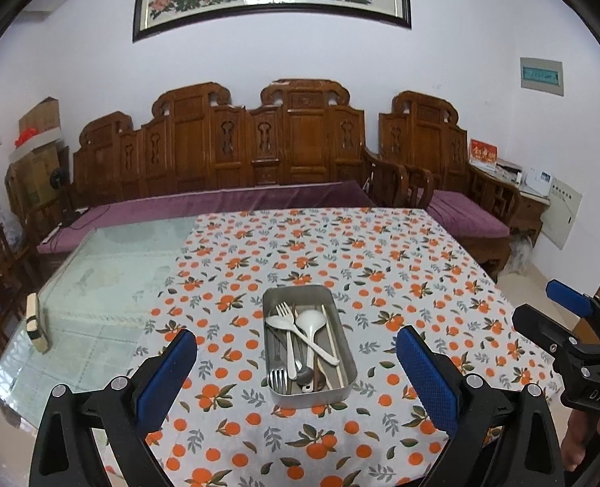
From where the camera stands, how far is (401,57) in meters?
1.183

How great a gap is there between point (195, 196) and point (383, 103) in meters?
1.285

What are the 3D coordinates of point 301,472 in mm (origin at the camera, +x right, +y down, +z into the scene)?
(3, 288, 213)

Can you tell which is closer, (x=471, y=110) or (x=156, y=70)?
(x=156, y=70)

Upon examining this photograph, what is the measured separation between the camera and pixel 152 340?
0.384 metres

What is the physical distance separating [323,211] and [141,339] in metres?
0.675

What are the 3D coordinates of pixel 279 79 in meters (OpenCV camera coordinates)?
(-0.116, -0.981, 1.248)

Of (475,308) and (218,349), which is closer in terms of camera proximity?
(218,349)

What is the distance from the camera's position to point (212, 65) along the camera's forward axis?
45.98 inches

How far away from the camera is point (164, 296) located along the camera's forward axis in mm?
488

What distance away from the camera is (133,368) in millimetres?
323

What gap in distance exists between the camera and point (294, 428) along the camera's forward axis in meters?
0.271

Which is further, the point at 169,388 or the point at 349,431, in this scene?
the point at 349,431

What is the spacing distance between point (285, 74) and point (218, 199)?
0.859 meters

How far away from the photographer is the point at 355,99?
52.50 inches

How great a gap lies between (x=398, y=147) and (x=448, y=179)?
0.430 m

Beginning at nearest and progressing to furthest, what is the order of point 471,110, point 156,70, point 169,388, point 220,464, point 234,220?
point 169,388 → point 220,464 → point 234,220 → point 156,70 → point 471,110

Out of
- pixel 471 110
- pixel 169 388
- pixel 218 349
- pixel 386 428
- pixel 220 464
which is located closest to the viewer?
pixel 169 388

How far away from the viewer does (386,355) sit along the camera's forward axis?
1.228ft

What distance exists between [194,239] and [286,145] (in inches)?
36.42

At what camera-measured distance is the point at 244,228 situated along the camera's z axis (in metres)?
0.749

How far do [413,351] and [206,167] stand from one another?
4.990 ft

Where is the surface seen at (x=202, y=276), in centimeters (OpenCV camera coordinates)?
(-23.1, 7.5, 55.4)
